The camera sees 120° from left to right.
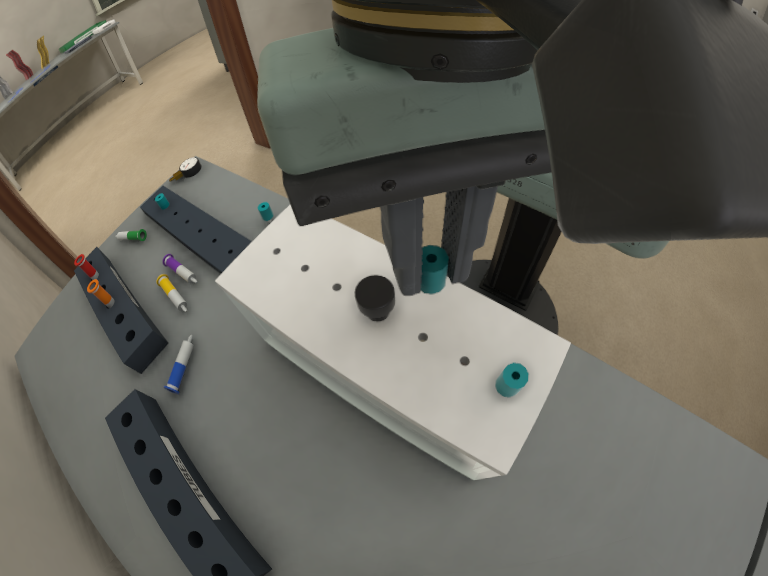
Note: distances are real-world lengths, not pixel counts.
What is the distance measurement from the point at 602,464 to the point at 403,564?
0.764 feet

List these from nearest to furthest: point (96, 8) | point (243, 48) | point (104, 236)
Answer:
point (243, 48), point (104, 236), point (96, 8)

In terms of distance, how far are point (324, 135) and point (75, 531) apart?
54.2cm

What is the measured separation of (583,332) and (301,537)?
124.5 centimetres

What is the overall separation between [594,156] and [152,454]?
1.418 feet

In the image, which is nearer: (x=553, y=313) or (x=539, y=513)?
(x=539, y=513)

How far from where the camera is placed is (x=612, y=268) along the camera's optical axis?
136.4 centimetres

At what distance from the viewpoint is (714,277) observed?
4.240ft

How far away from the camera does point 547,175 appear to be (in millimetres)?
419

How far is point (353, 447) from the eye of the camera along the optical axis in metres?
0.35

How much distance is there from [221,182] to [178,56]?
4235 mm

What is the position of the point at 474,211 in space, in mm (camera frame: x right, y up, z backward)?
(38, 32, -149)

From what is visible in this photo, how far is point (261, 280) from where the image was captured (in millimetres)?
300

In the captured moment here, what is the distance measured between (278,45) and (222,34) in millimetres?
1834

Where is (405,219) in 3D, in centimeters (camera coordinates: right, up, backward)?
(0.8, 2.7, -14.3)

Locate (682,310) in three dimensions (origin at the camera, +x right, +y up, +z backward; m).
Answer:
(1.299, -0.098, -1.228)

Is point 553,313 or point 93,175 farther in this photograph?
point 93,175

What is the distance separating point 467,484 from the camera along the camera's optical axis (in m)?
0.33

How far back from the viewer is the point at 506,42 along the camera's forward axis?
67 mm

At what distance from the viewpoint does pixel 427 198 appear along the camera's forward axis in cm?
162.2

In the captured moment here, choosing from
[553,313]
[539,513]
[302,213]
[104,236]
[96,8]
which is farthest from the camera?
[96,8]

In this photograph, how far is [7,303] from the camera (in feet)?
1.88

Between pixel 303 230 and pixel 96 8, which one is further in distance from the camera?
pixel 96 8
